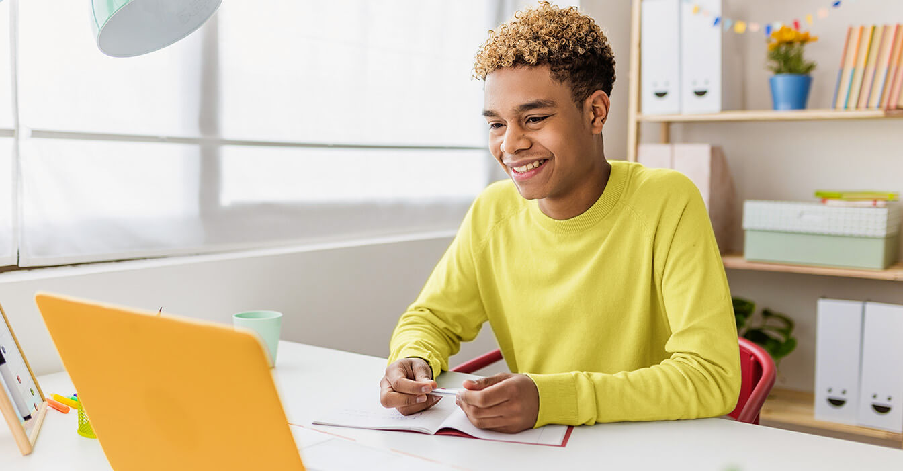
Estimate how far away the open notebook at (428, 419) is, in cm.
102.8
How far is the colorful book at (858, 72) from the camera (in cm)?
228.3
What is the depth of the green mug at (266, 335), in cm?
137.4
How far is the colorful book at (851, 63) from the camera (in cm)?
230.9
